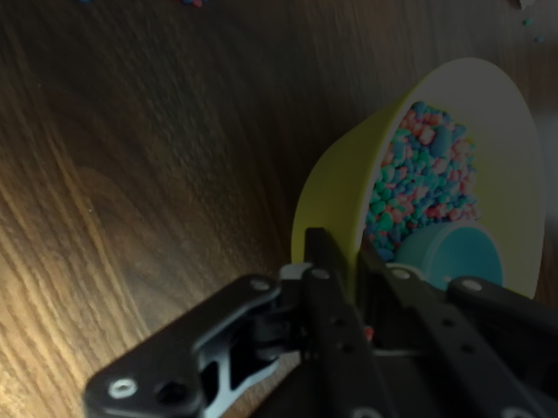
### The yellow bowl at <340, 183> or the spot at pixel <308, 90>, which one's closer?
the yellow bowl at <340, 183>

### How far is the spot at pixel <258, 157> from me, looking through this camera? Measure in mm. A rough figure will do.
236 mm

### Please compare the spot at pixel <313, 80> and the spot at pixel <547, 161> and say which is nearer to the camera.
the spot at pixel <313, 80>

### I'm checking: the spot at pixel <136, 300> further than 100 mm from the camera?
yes

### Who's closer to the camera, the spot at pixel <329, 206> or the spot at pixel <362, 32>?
the spot at pixel <329, 206>

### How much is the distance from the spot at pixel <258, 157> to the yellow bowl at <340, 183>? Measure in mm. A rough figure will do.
74 mm

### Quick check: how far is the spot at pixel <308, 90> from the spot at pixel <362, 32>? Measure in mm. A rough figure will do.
49 mm

